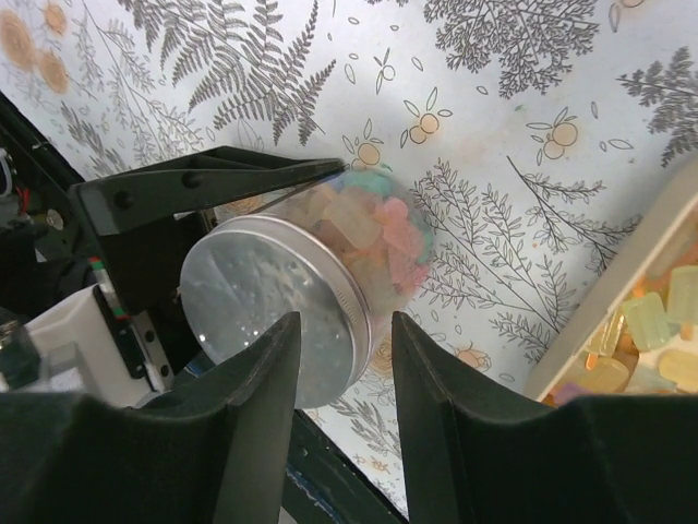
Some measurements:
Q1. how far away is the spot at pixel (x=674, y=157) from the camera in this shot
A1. 17.2 centimetres, roughly.

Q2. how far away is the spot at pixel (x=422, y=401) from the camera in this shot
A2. 8.2 centimetres, roughly.

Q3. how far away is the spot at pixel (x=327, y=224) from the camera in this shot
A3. 17.6 centimetres, roughly.

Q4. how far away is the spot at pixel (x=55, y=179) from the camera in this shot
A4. 36.8 centimetres, roughly.

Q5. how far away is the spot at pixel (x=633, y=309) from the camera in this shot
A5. 18.6 centimetres, roughly.

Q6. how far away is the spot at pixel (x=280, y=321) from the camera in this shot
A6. 13.0 centimetres, roughly.

